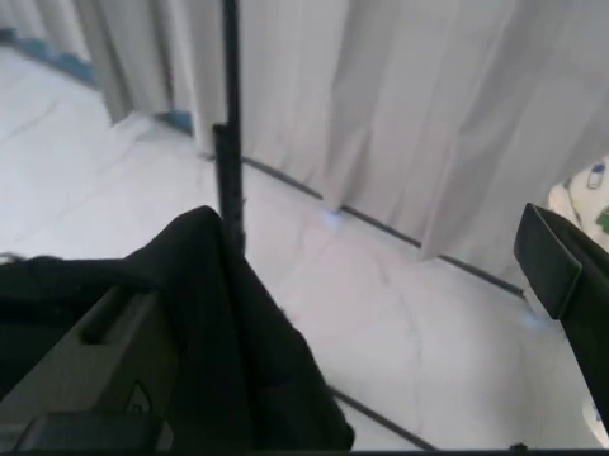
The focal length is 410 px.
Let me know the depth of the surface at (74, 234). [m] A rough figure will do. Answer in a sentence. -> I'd say 1.4m.
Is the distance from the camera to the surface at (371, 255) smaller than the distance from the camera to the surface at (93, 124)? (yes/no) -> Yes
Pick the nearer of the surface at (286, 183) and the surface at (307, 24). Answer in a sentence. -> The nearer one is the surface at (307, 24).
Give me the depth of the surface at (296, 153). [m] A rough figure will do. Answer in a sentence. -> Its depth is about 1.6m.
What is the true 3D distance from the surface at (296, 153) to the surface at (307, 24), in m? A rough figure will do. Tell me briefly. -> roughly 0.5m
